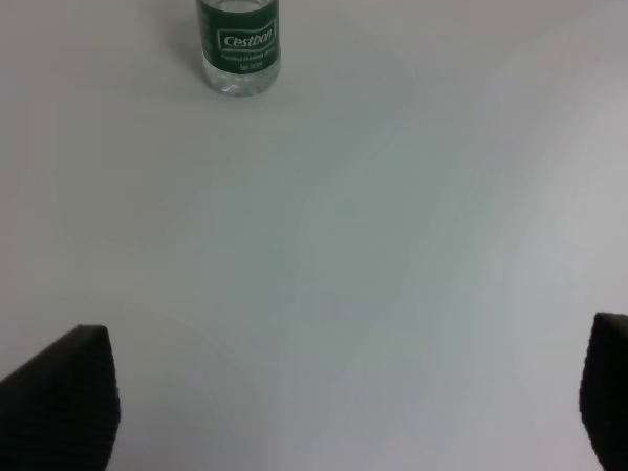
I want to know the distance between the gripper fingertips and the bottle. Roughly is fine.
337 millimetres
